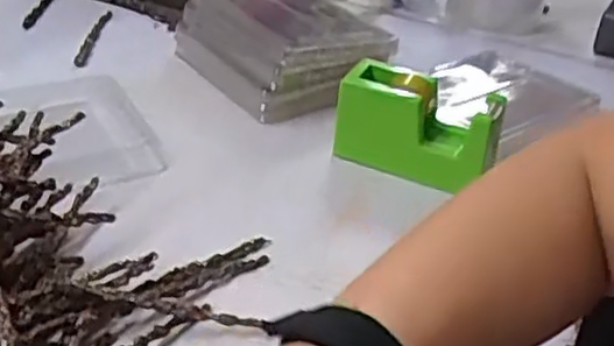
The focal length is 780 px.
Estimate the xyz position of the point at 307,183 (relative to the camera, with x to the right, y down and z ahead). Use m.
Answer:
(0.000, 0.009, 0.656)

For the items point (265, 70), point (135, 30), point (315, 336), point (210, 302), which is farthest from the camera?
point (135, 30)

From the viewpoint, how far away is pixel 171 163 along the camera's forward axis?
652 millimetres

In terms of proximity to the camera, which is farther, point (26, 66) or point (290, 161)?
point (26, 66)

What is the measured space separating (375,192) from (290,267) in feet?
0.433

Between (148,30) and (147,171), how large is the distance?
0.921 ft

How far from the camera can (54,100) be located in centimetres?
71.9

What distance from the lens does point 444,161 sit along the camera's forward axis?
0.639 m

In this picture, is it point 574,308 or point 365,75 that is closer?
point 574,308

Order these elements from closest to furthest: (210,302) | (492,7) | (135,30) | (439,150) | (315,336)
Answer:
(315,336)
(210,302)
(439,150)
(135,30)
(492,7)

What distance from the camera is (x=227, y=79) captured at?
0.756m

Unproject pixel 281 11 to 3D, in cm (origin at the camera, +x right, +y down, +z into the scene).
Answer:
(-2.7, -16.9, 81.2)

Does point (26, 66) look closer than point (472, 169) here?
No

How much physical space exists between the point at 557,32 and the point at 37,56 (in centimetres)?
63.6

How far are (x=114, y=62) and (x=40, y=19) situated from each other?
138 mm

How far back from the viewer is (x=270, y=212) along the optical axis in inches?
24.01

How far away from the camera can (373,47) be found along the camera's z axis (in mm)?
770

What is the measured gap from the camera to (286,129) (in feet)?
2.356

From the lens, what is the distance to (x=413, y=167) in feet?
2.126

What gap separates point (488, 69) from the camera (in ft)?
2.840

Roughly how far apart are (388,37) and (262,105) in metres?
0.162

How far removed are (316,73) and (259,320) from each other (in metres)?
0.301

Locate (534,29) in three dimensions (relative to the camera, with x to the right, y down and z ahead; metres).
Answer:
(0.290, -0.184, 1.012)
